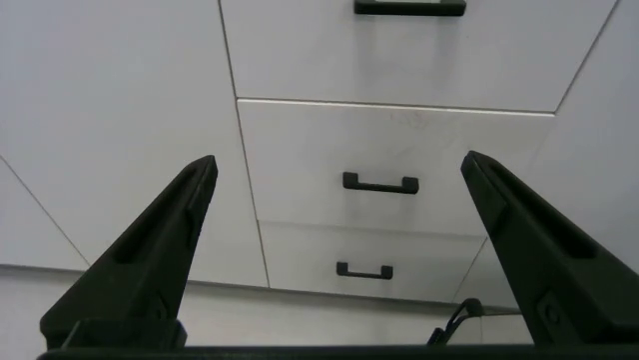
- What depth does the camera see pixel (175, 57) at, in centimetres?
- 36.8cm
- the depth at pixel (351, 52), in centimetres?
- 35.0cm
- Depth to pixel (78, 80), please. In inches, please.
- 15.6in
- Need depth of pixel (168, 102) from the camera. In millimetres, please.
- 405mm
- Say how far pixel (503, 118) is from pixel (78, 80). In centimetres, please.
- 51.3cm
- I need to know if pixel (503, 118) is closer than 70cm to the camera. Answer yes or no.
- yes
